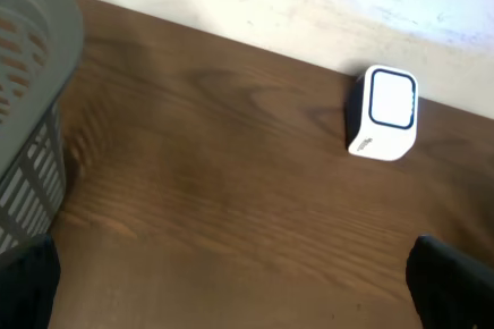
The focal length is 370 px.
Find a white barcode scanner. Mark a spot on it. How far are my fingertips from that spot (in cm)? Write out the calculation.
Where the fingertips would meet: pixel (226, 255), depth ≈ 9.5 cm
White barcode scanner: pixel (382, 101), depth ≈ 53.5 cm
Forward = object depth − fingertip depth = 53.5 − 9.5 = 44.0 cm
Right of the fingertips ≈ 22.2 cm
Down from the fingertips ≈ -6.8 cm
Straight-line distance = √(forward² + right² + down²) = √(44.0² + 22.2² + (-6.8)²) = 49.8 cm
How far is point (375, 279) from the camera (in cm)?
48.1
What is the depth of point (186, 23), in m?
0.627
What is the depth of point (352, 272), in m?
0.480
